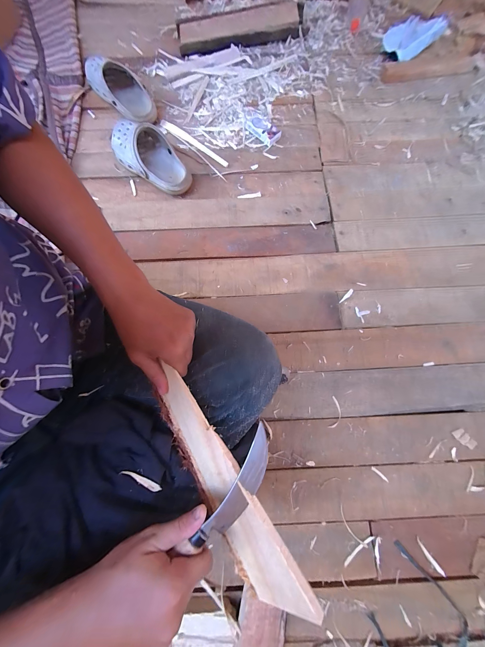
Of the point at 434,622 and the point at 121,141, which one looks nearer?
the point at 434,622

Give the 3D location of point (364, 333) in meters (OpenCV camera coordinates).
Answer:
(0.277, 0.024, 0.530)

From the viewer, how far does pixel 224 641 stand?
0.36 m

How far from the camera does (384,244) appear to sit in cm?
59.9

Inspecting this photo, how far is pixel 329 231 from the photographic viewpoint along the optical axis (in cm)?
61.0

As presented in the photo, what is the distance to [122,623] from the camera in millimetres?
184

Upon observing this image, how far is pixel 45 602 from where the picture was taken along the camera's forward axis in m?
0.19

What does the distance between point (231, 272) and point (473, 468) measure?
638 mm

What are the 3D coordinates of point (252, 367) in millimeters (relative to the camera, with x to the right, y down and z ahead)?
(12, 52, 281)

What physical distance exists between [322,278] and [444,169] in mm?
494

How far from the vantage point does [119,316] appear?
255 millimetres

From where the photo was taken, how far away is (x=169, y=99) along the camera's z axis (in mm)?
730

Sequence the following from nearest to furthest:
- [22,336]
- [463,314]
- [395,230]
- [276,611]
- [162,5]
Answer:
1. [22,336]
2. [276,611]
3. [463,314]
4. [395,230]
5. [162,5]

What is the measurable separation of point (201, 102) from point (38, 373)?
2.865ft

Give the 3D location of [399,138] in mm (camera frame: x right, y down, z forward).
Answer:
(469, -552, 697)

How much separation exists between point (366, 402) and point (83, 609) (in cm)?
49.2

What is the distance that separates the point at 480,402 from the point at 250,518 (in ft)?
1.80

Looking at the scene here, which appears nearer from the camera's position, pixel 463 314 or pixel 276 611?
pixel 276 611

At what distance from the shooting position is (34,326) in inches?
10.16

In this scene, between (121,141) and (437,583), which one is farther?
(121,141)

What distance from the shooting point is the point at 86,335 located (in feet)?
1.14

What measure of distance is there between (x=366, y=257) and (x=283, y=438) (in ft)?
1.54

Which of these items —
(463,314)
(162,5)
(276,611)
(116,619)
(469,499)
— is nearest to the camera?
(116,619)
